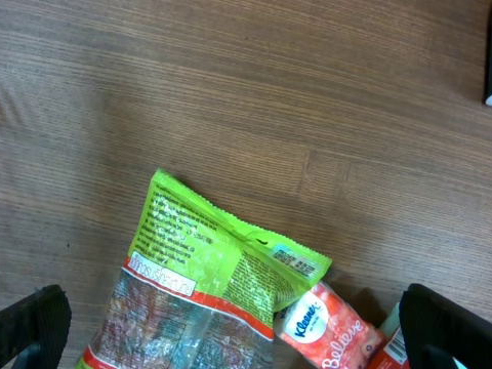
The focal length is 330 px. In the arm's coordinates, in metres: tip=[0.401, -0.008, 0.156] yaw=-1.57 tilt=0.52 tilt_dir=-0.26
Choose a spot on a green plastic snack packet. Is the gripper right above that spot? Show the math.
Green plastic snack packet: pixel (216, 272)
Spot straight below the gripper: (205, 244)
Error right in the picture ≈ 0.008 m
Error up in the picture ≈ -0.018 m
Picture right, in the arm's axes = (cos(yaw), sin(yaw)) = (cos(-1.57), sin(-1.57)) = (0.001, -1.000)
Picture up, in the arm's axes = (-sin(yaw), cos(yaw)) = (1.000, 0.001)
Move = error right × picture right + error up × picture up = 0.008 × (0.001, -1.000) + (-0.018) × (1.000, 0.001) = (-0.018, -0.008) m
Target = tip + move = (0.401, -0.008) + (-0.018, -0.008) = (0.383, -0.016) m
Length of the move = √((-0.018)² + (-0.008)²) = 0.01970 m
Lined up (within 0.02 m)? 0.01970 < 0.02, so yes
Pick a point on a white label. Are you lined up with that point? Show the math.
White label: pixel (157, 273)
Spot straight below the gripper: (205, 244)
Error right in the picture ≈ -0.031 m
Error up in the picture ≈ -0.020 m
Picture right, in the arm's axes = (cos(yaw), sin(yaw)) = (cos(-1.57), sin(-1.57)) = (0.001, -1.000)
Picture up, in the arm's axes = (-sin(yaw), cos(yaw)) = (1.000, 0.001)
Move = error right × picture right + error up × picture up = -0.031 × (0.001, -1.000) + (-0.020) × (1.000, 0.001) = (-0.020, 0.031) m
Target = tip + move = (0.401, -0.008) + (-0.020, 0.031) = (0.381, 0.023) m
Length of the move = √((-0.020)² + 0.031²) = 0.037 m
Lined up (within 0.02 m)? 0.037 ≥ 0.02, so no
